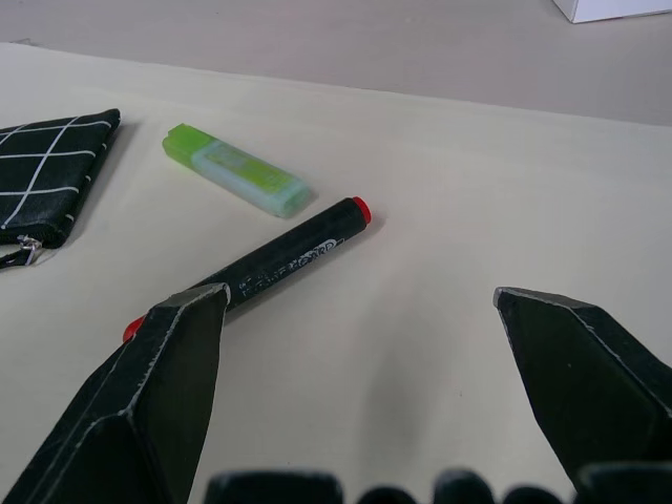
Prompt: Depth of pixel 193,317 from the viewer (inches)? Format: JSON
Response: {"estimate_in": 3.1}

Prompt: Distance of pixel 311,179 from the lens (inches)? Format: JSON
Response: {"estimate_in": 10.0}

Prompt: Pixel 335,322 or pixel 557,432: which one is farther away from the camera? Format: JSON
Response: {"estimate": "pixel 335,322"}

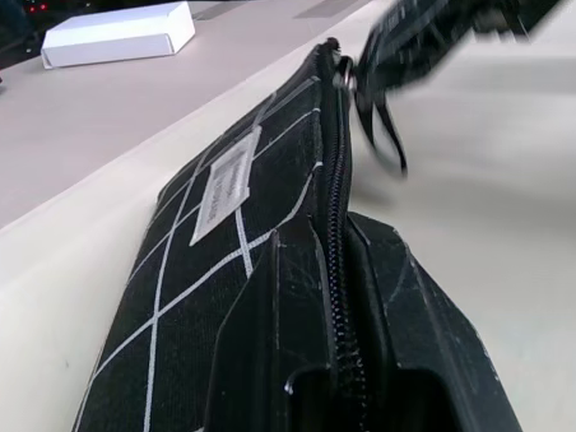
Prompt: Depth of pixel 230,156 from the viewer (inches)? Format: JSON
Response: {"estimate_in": 7.6}

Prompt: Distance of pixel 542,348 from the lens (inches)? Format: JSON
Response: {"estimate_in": 6.5}

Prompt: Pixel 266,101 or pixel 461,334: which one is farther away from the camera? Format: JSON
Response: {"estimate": "pixel 266,101"}

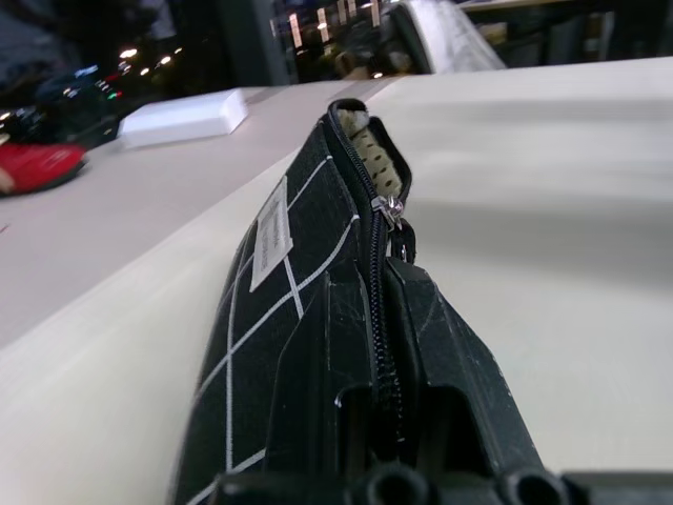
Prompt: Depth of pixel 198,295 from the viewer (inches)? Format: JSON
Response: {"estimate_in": 10.2}

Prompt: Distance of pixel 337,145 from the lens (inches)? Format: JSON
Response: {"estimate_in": 6.2}

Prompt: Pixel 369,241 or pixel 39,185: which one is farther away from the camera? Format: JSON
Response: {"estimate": "pixel 39,185"}

